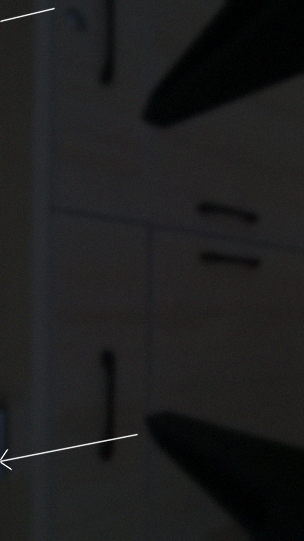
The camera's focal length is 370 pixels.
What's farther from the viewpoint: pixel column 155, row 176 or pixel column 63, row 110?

Pixel column 155, row 176

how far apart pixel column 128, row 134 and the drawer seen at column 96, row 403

~33.3 centimeters

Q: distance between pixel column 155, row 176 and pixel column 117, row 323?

~20.3 centimeters

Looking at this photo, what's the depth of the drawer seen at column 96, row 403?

~42.2 centimeters

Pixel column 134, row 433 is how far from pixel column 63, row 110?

~39.0 centimeters

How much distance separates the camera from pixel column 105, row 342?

~43.5 centimeters

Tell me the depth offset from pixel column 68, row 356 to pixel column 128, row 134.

~7.9 centimeters

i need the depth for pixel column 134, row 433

~45.2 centimeters

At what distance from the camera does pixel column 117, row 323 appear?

~44.7 centimeters

